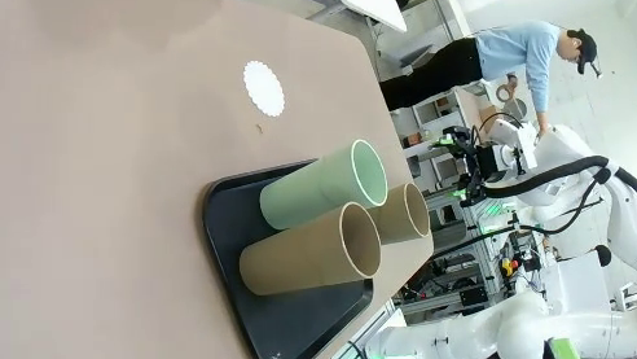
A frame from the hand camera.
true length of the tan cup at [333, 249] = 174 millimeters
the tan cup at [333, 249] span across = 71 millimeters
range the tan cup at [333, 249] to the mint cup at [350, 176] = 107 millimeters
